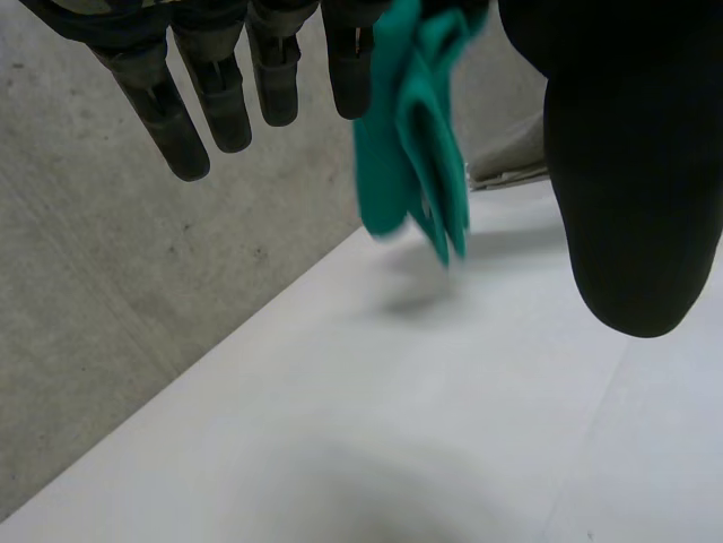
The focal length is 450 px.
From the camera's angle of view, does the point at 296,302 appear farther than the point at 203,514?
Yes

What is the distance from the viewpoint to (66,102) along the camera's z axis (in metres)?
0.55

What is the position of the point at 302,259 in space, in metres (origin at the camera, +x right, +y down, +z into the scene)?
(-0.104, -0.027, 0.768)

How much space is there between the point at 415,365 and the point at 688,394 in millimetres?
192

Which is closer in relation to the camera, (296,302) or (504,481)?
(504,481)

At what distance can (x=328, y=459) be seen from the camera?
0.33 meters

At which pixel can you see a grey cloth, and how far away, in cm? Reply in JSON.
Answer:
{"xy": [515, 160], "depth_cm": 60.8}

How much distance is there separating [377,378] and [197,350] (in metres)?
0.36

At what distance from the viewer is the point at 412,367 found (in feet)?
1.24

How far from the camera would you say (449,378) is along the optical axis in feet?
1.13

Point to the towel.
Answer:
(411, 160)

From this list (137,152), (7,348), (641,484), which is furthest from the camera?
(137,152)

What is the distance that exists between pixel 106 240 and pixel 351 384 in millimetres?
396

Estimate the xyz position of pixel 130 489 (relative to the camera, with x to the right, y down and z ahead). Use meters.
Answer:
(-0.223, 0.206, 0.422)

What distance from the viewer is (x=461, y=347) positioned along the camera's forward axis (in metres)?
0.37

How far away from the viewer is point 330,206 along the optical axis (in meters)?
0.81

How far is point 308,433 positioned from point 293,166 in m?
0.51

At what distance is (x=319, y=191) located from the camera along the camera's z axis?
2.605ft

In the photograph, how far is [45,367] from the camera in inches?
20.86
